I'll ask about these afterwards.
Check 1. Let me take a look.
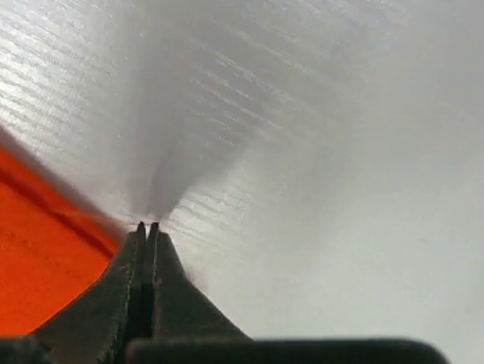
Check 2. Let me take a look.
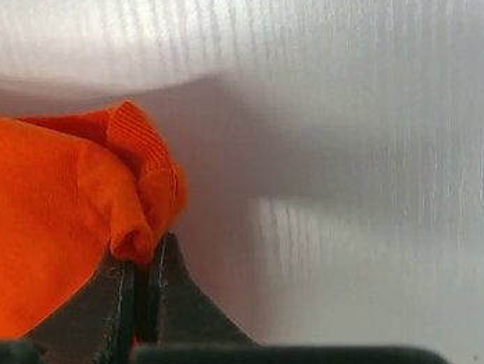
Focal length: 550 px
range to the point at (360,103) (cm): 14.7
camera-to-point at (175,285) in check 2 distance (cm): 10.6
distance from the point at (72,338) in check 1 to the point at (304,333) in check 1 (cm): 11.9
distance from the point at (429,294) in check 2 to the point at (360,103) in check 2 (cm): 5.8
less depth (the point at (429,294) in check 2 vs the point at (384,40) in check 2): point at (384,40) in check 2
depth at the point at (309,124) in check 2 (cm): 15.2
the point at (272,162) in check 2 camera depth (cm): 15.9
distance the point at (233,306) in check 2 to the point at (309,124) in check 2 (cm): 6.8
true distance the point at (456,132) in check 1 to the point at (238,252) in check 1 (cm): 6.8
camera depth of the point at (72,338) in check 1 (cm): 7.8
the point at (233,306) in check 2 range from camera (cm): 18.2
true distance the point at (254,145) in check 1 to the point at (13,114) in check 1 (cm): 6.4
